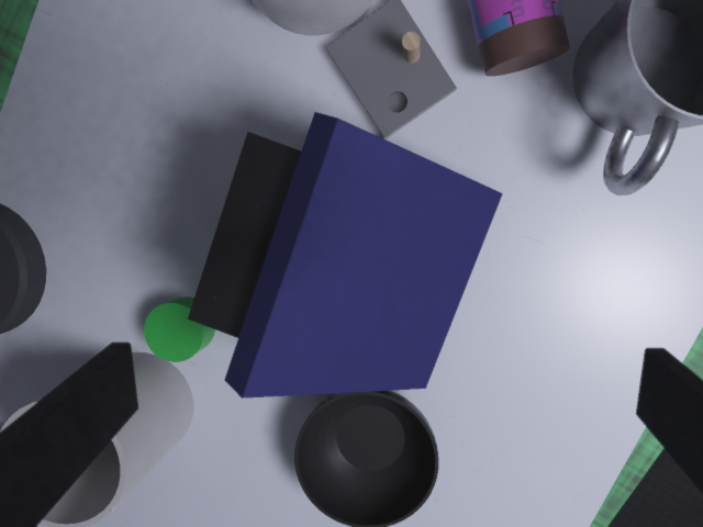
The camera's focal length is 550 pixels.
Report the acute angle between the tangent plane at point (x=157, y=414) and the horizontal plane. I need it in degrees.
90
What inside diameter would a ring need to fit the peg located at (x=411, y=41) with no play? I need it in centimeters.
0.9
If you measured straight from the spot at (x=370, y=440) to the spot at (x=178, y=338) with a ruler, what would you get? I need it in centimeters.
13.5
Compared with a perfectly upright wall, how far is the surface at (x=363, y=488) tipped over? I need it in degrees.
48
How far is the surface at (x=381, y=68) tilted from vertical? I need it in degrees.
90
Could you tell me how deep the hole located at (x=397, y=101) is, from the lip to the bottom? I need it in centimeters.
0.7
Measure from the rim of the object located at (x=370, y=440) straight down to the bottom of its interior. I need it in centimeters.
3.0
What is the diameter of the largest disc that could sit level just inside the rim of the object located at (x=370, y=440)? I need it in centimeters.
8.0
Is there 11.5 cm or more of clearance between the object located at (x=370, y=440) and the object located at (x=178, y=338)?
no
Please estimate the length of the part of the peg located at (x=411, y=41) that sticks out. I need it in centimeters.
2.8
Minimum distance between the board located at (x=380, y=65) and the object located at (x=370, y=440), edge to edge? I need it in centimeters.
14.6
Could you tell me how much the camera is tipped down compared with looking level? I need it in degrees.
80
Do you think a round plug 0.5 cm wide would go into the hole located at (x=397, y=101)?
yes
